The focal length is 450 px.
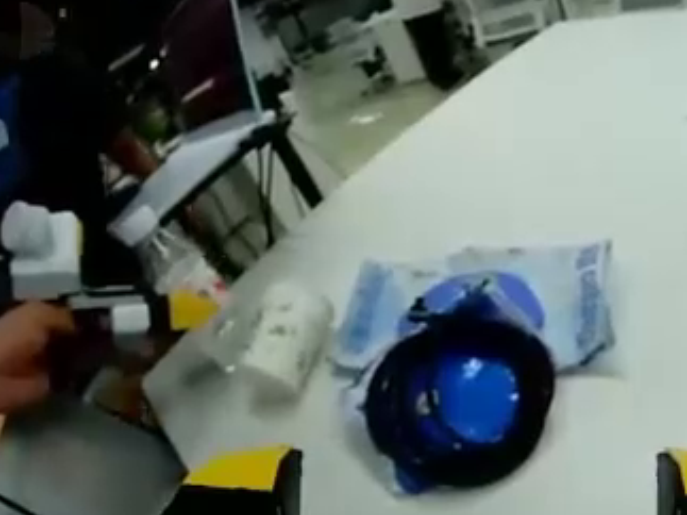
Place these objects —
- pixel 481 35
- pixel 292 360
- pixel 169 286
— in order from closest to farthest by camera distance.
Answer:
pixel 292 360 < pixel 169 286 < pixel 481 35

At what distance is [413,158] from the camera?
0.629 m

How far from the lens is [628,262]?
0.282 m

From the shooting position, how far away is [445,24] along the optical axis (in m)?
3.084

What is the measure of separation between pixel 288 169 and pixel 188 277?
477 millimetres

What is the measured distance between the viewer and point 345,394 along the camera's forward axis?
0.333 metres

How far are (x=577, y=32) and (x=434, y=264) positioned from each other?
0.816 metres

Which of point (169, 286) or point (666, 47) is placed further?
point (666, 47)

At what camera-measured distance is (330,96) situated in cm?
431.3

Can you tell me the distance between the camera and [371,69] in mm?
4021

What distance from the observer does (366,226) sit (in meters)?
0.532

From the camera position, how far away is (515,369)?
0.833 ft

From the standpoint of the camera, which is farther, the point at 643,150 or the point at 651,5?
the point at 651,5

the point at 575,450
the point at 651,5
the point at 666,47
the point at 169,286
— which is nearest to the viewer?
the point at 575,450

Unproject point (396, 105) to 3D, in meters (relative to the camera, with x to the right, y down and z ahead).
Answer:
(0.396, -1.234, 3.516)

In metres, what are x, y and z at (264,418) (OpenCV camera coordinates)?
(-0.071, 0.133, 0.361)

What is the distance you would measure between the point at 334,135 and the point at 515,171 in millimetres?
3327

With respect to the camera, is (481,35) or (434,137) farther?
(481,35)

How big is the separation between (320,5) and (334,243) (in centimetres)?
458.4

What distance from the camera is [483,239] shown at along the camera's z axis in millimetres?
396

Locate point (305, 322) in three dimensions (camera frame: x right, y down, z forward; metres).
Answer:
(-0.031, 0.051, 0.357)

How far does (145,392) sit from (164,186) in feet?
1.010

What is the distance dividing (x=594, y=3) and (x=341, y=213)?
4.576m
